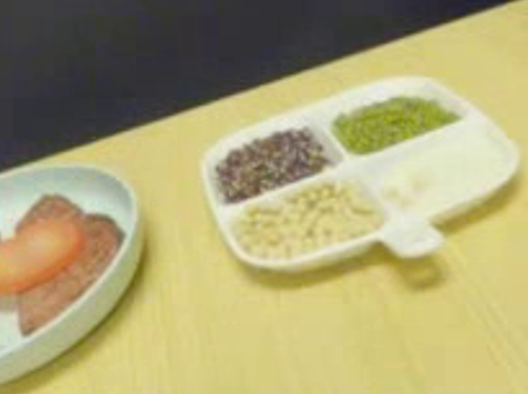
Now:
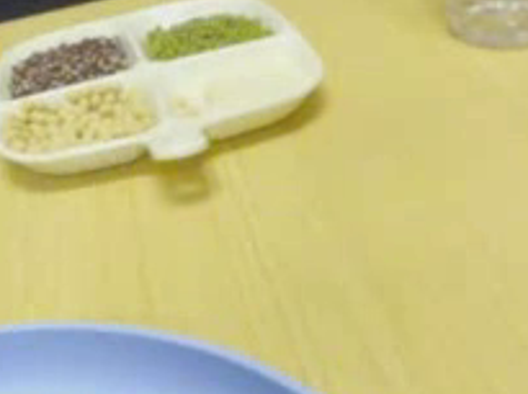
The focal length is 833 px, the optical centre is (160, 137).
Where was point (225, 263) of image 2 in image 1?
[477, 342]
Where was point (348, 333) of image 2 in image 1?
out of view
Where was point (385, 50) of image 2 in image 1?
out of view
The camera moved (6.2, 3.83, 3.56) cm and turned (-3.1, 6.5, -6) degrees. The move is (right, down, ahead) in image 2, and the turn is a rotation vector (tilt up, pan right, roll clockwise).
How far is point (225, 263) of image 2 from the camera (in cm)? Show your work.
In image 1: (477, 342)
Lens distortion: too large to triangulate
Estimated depth ≈ 29.0 cm
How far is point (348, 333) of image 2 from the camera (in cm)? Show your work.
In image 1: out of view, so can't triangulate
Estimated depth ≈ 24.2 cm
